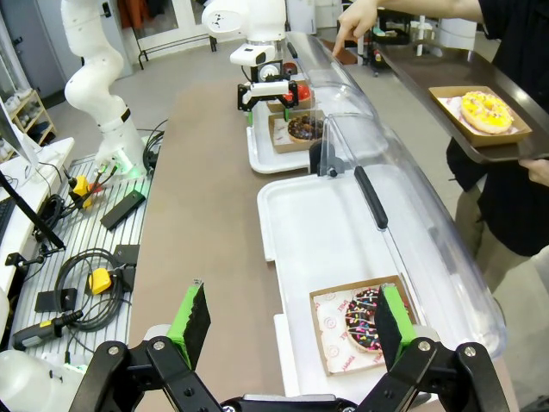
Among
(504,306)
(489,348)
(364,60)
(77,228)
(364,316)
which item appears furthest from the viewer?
(364,60)

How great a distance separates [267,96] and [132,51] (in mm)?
3980

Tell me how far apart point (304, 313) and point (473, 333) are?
0.854 ft

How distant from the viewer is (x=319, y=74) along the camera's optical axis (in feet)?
1.971

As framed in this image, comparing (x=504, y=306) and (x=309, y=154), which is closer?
(x=309, y=154)

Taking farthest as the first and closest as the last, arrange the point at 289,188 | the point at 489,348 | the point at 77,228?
the point at 77,228, the point at 289,188, the point at 489,348

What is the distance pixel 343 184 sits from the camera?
24.57 inches

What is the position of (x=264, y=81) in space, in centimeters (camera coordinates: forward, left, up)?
(61.1, 2.1, 25.7)

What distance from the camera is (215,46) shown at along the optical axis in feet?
12.028

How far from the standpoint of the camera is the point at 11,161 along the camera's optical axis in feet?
3.624

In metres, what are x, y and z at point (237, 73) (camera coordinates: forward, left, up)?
(2.994, 0.379, 1.357)

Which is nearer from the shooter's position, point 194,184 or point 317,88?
point 317,88

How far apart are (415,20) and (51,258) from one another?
3449 millimetres

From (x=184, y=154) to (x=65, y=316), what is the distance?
51.3 cm

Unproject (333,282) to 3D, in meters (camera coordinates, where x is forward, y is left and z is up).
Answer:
(0.484, -0.095, -0.122)

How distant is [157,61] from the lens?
145.91 inches

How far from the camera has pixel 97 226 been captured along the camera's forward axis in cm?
84.3

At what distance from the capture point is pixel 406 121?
2245mm

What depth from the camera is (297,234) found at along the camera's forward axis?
55.7 centimetres

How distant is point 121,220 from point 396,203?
30.36 inches

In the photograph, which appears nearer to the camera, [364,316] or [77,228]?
[364,316]

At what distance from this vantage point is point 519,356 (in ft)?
3.321

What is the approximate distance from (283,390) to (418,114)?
2.461 meters
